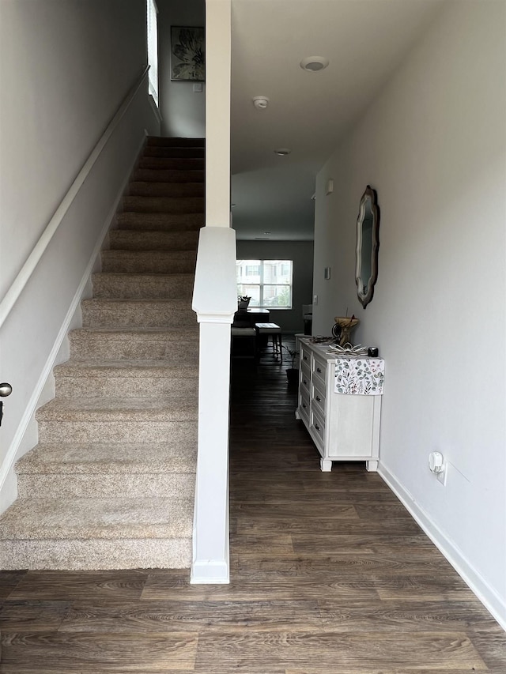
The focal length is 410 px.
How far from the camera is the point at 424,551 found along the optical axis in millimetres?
1927

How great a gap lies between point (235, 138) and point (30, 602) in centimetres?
363

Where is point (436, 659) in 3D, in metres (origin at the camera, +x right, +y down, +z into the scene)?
(0.61, 1.07, 1.36)

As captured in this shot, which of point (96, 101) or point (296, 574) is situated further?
point (96, 101)

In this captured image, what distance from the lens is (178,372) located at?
249 centimetres

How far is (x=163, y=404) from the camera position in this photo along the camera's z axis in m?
2.36

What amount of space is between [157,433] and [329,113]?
8.88 feet

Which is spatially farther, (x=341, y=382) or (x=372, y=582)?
(x=341, y=382)

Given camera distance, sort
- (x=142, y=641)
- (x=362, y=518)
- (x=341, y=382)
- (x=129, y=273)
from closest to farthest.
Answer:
1. (x=142, y=641)
2. (x=362, y=518)
3. (x=341, y=382)
4. (x=129, y=273)

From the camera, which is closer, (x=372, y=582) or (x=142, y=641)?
(x=142, y=641)

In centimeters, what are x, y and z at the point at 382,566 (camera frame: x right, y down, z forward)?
(57, 101, 182)

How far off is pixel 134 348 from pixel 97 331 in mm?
264

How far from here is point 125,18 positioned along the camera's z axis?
405 centimetres

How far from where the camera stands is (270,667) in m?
1.33

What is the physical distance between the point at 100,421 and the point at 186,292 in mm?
1296

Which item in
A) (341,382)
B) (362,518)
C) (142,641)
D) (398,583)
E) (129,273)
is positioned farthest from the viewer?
(129,273)

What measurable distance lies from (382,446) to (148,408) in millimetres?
1564

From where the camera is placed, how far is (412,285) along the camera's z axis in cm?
234

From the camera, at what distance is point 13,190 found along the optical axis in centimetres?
189

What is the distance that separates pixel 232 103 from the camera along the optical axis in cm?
307

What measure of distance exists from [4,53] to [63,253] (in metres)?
1.04

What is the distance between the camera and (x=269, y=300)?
463 inches

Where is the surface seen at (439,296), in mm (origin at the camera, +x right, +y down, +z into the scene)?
(914, -198, 2023)
